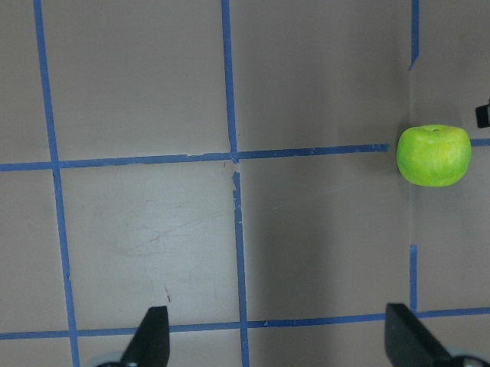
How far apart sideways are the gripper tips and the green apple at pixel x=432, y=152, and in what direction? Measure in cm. My estimate is 20 centimeters right.
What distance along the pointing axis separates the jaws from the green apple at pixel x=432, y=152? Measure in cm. Around 25 centimeters forward.
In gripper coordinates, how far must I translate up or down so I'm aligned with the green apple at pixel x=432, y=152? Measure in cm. It's 7 centimeters up.
